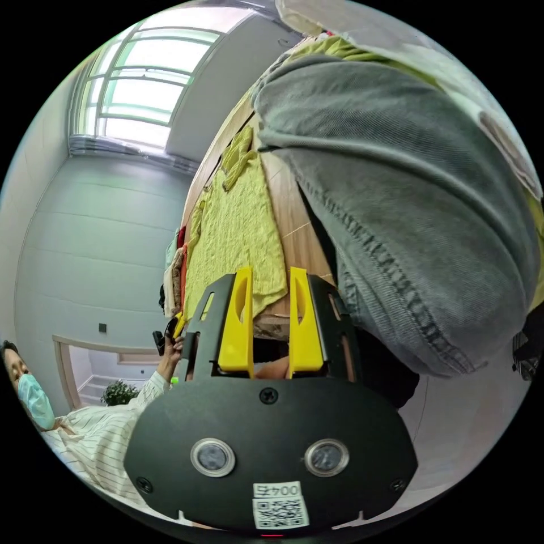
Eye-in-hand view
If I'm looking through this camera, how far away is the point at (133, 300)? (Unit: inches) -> About 59.0 inches.
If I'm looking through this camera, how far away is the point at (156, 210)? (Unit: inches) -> About 73.0 inches.
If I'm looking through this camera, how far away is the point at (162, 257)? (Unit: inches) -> About 72.6 inches.
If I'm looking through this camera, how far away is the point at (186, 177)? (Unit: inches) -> About 87.9 inches.
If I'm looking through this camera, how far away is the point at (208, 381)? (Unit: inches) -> About 1.9 inches.
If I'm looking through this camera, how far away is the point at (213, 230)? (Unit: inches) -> About 19.3 inches.
